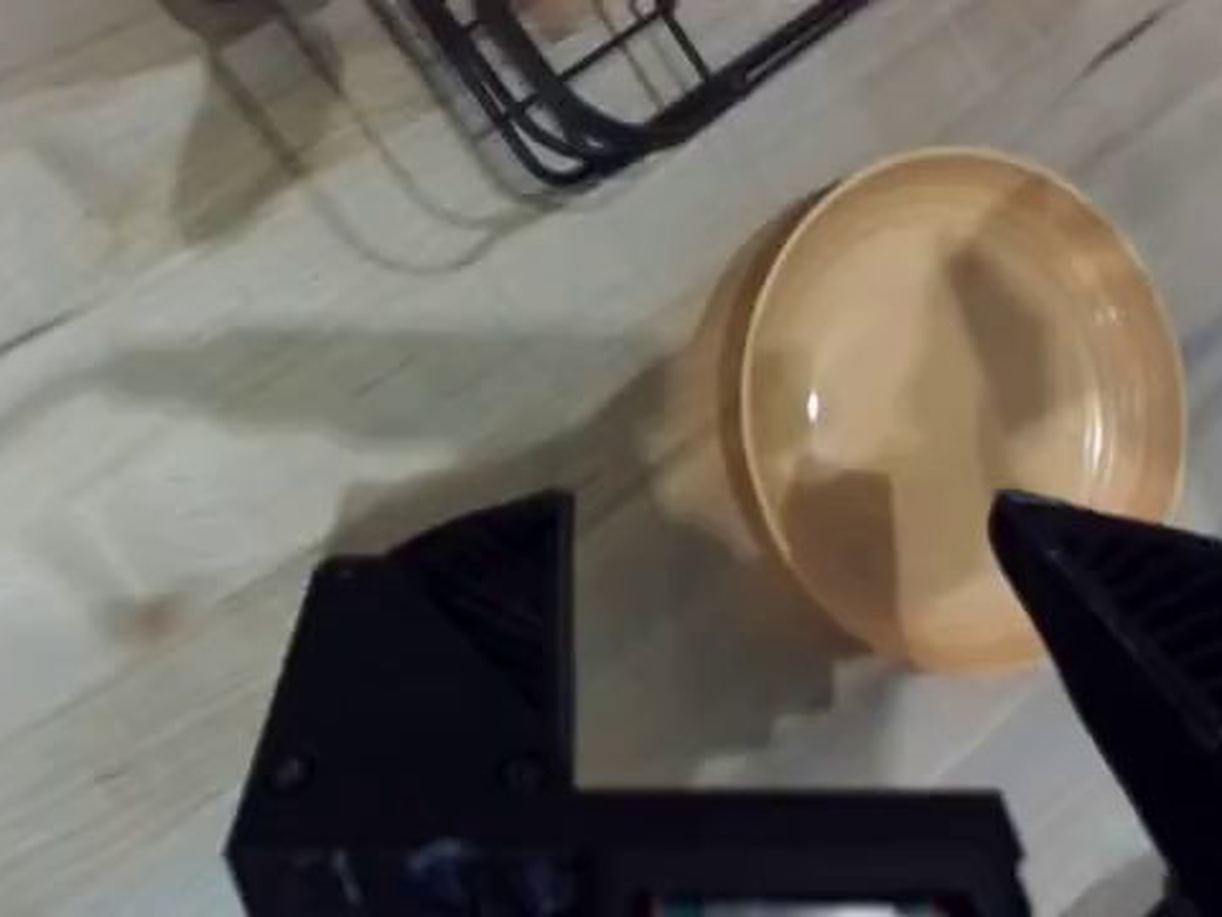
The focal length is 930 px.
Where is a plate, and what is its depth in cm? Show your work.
Position in the image: (966, 396)
Endpoints: (806, 594), (1084, 198)
Size in pixels = √((1084 - 806)² + (594 - 198)²) = 484 px
Actual size ≈ 17.4 cm
Depth = focal length · actual size / size in pixels = 930 · 17.4 / 484 = 33.4 cm
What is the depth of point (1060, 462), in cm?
34.3
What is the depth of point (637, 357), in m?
0.307
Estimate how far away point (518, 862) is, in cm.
10.0
